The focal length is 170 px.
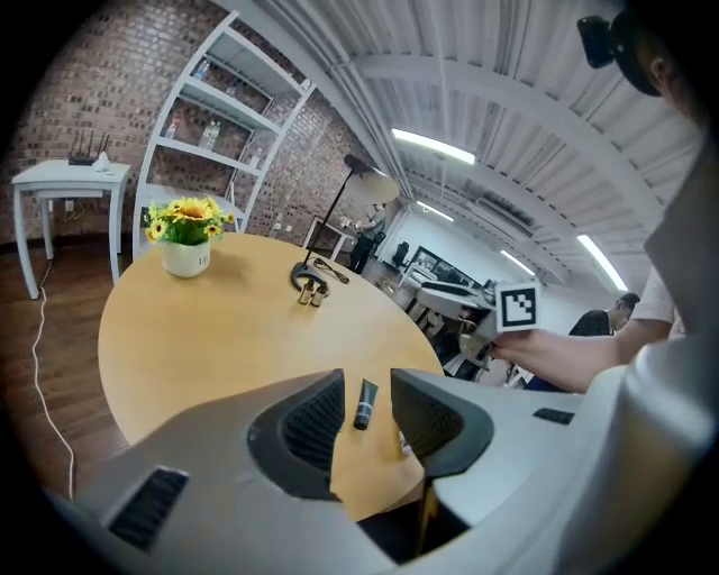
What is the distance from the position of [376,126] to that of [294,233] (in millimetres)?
2362

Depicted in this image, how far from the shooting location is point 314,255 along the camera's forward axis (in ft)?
2.997

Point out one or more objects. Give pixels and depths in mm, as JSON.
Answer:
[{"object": "black tube", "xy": [366, 404], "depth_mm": 269}]

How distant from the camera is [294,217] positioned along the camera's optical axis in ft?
8.745

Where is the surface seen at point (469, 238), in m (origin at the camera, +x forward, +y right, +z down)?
(4.618, 3.244, -1.338)

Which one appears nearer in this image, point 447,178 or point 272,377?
point 272,377

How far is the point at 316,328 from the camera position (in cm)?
42.1

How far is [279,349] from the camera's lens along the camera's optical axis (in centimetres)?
30.5

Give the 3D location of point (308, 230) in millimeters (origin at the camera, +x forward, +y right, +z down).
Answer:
(3115, -1053, -997)

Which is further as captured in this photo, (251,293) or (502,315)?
(251,293)

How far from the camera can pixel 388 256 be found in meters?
5.518

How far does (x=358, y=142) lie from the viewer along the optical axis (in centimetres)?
268.3

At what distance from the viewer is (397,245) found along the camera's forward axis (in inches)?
214.33

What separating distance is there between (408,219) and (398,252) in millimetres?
1132

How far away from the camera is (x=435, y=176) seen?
3.706 metres

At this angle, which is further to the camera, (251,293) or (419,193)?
(419,193)

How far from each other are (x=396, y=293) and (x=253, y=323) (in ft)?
12.482

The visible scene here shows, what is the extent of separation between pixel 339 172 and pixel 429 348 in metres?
3.299
